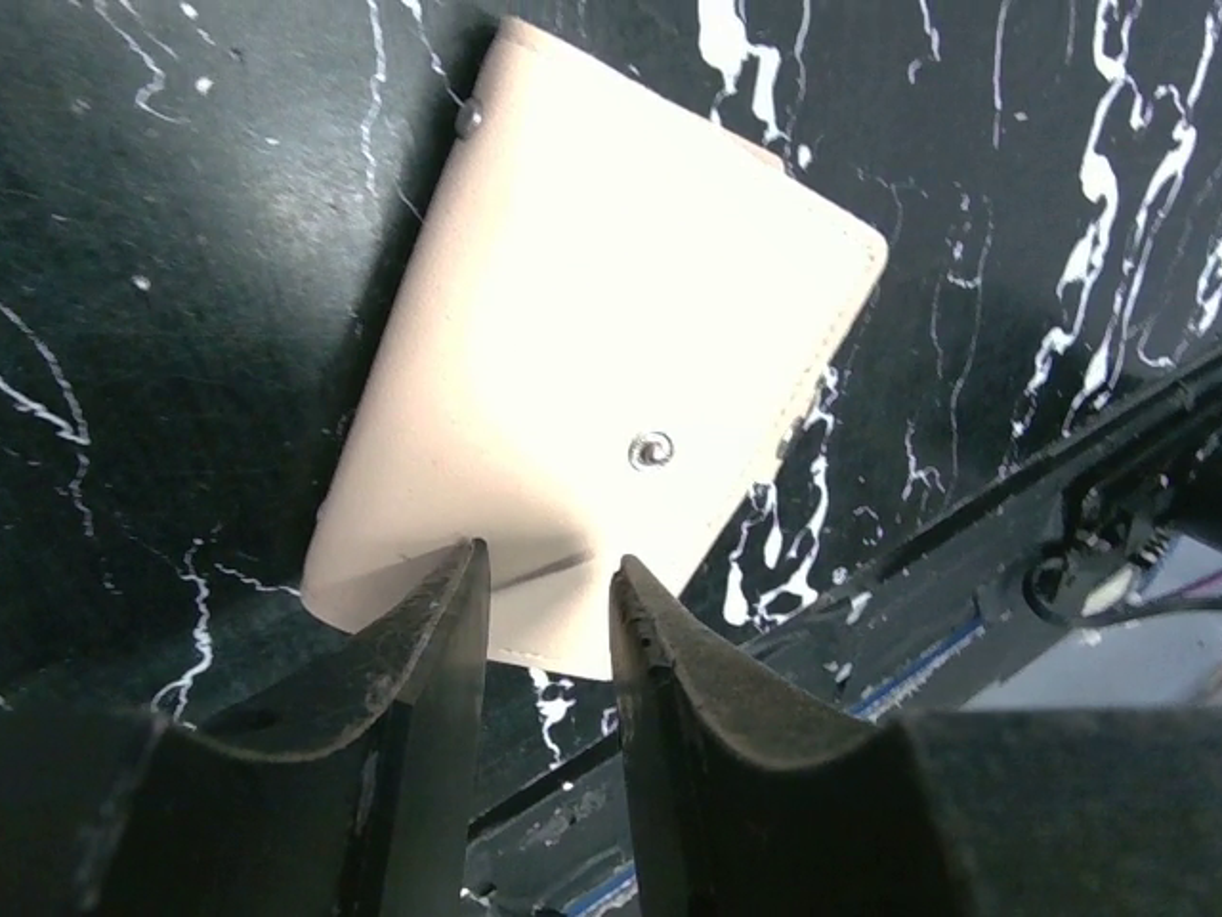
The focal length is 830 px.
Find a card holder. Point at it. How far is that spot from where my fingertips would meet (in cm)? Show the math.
Where the fingertips would meet: pixel (542, 565), depth ≈ 14.9 cm
Card holder: pixel (634, 287), depth ≈ 13.7 cm
Forward = object depth − fingertip depth = 13.7 − 14.9 = -1.2 cm
Right of the fingertips ≈ 1.5 cm
Down from the fingertips ≈ -4.7 cm
Straight-line distance = √(forward² + right² + down²) = √((-1.2)² + 1.5² + (-4.7)²) = 5.1 cm
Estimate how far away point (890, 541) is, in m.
0.279
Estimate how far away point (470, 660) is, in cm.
14.1
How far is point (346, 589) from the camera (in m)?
0.153
